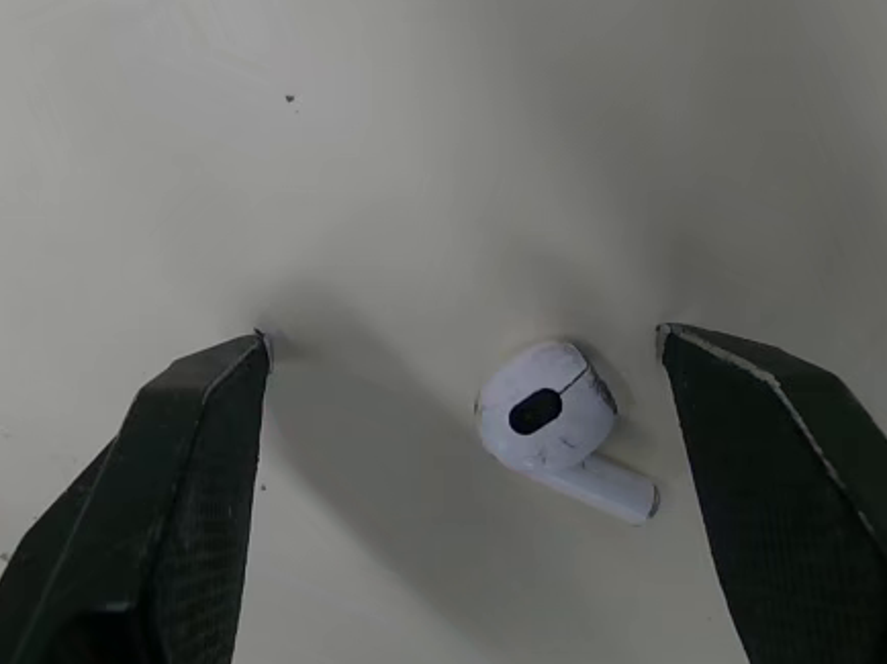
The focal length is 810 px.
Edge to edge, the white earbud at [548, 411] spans 1.4cm.
